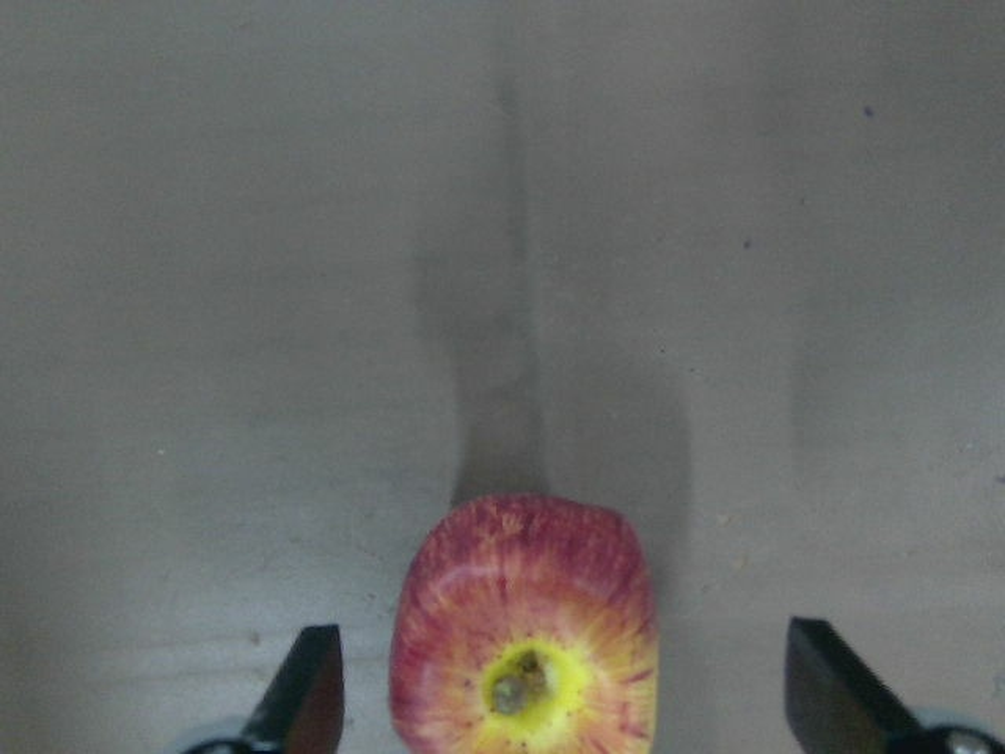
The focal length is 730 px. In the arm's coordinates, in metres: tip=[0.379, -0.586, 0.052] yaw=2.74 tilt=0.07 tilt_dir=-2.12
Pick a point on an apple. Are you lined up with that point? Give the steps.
Apple: at (525, 644)
Going straight down, the gripper lands at: (560, 641)
Gap right in the picture: about -0.008 m
Gap up in the picture: about 0.003 m
Picture right, in the arm's axes = (cos(yaw), sin(yaw)) = (cos(2.74), sin(2.74)) = (-0.920, 0.391)
Picture up, in the arm's axes = (-sin(yaw), cos(yaw)) = (-0.391, -0.920)
Move = gap right * picture right + gap up * picture up = -0.008 * (-0.920, 0.391) + 0.003 * (-0.391, -0.920) = (0.006, -0.006) m
Goal = tip + move = (0.379, -0.586) + (0.006, -0.006) = (0.385, -0.592) m
Distance to move = sqrt(0.006^2 + (-0.006)^2) = 0.008 m
Lined up (within 0.02 m)? 0.008 < 0.02, so yes
